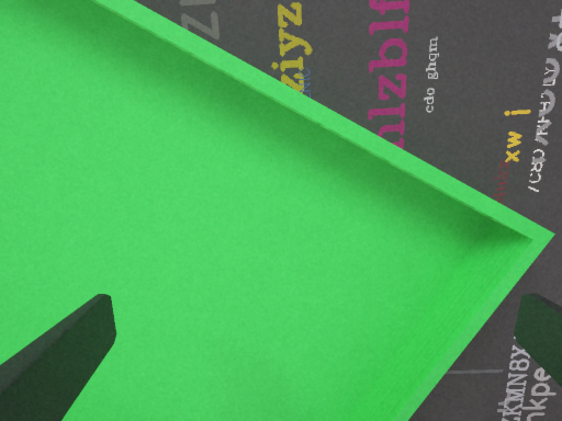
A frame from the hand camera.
Wrist image vertical direction from the gripper axis for the point at (x=177, y=57) = up
fingertip distance (the tray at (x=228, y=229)) (m) = 0.05
the point at (x=71, y=236) distance along gripper axis (m) = 0.05
end effector lateral offset to the point at (x=549, y=211) (m; use signs: + is right) = 0.09
range to the point at (x=549, y=211) (m) = 0.13
TCP to the point at (x=177, y=57) along tool axis (m) = 0.04
the point at (x=71, y=236) side relative to gripper (left/right) = left
